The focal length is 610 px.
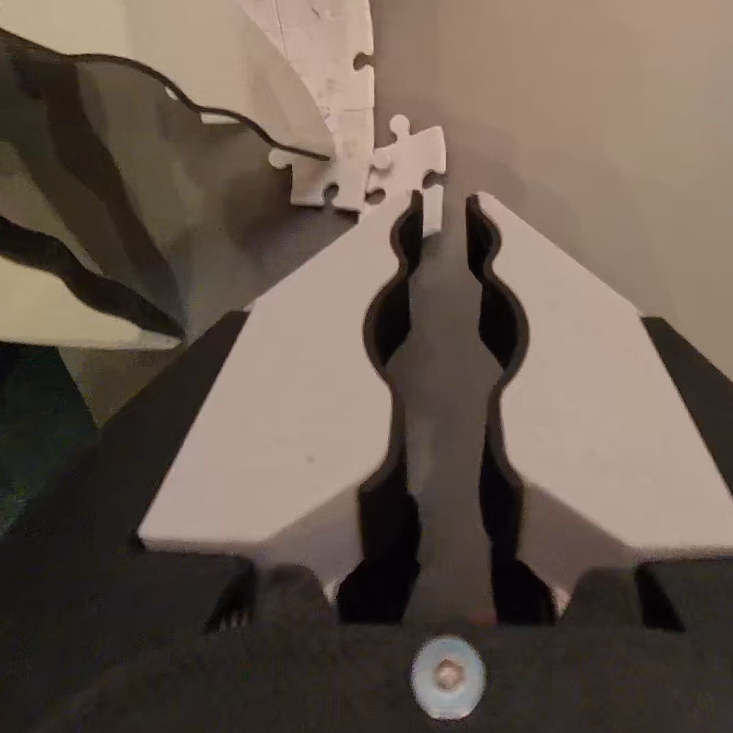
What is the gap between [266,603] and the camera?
64 mm

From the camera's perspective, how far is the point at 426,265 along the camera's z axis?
0.16 metres

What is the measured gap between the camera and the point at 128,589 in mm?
67

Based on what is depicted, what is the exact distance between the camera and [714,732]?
0.05m

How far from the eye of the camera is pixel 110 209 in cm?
20.0

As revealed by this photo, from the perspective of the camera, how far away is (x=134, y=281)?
197mm

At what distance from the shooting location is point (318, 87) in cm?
17.1

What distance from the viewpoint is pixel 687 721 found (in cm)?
5.0

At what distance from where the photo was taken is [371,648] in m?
0.06
